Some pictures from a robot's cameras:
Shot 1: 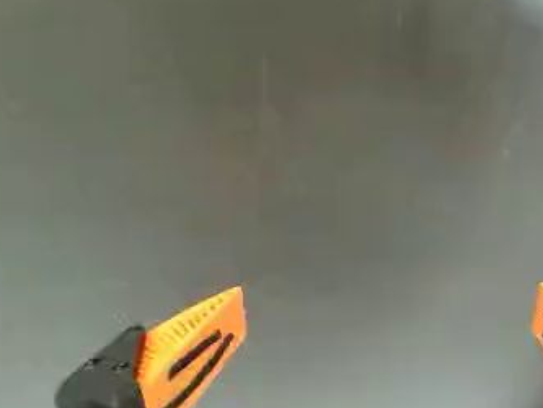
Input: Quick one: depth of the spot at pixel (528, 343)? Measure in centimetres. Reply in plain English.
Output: Somewhere near 25.1 centimeters.
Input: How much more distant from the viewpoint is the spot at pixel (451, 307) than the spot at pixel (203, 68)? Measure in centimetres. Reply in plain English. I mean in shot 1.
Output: My estimate is 7.9 centimeters.
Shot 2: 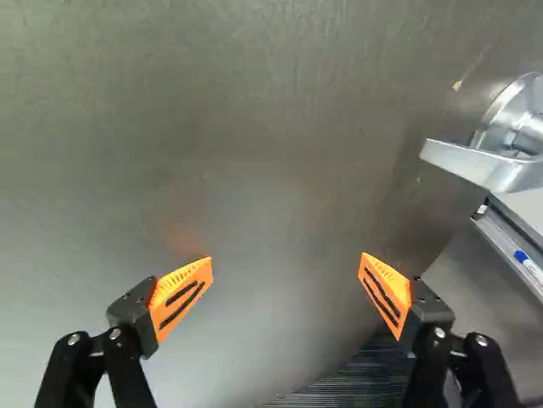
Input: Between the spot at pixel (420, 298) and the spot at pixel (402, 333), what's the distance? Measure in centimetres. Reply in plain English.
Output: Just about 2.5 centimeters.
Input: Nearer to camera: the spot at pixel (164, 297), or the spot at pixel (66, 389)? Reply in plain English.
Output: The closer one is the spot at pixel (66, 389).
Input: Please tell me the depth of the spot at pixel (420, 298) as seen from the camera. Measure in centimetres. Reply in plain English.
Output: The depth is 11.3 centimeters.
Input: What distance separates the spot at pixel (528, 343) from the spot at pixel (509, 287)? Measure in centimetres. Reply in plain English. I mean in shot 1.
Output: Approximately 8.0 centimeters.
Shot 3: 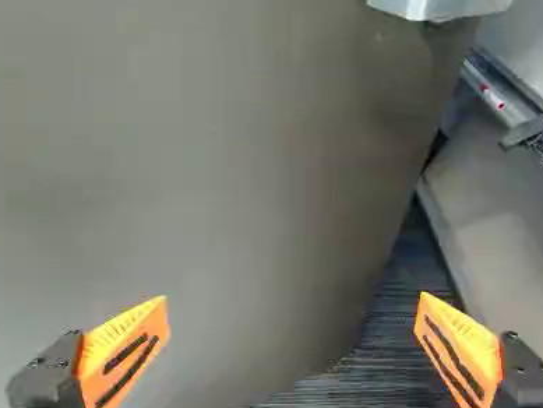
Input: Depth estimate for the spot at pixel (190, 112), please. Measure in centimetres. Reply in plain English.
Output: Around 32.4 centimeters.
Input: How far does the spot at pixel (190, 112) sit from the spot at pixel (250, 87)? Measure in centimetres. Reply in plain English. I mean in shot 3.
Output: About 6.3 centimeters, straight-line.
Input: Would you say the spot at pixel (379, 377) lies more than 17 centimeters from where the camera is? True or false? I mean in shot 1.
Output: True.
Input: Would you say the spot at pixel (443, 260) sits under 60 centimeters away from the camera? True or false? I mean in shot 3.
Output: False.
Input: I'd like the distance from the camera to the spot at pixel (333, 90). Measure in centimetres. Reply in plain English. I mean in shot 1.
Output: The depth is 14.6 centimeters.
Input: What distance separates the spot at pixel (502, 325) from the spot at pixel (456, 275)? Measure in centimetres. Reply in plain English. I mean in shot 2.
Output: Straight line: 21.0 centimeters.
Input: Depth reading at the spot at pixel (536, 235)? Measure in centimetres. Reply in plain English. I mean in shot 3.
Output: I'd say 92.4 centimeters.
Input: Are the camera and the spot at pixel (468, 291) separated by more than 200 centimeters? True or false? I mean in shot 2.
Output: False.
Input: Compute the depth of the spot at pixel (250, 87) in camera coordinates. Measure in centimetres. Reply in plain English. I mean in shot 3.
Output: It's 33.5 centimeters away.
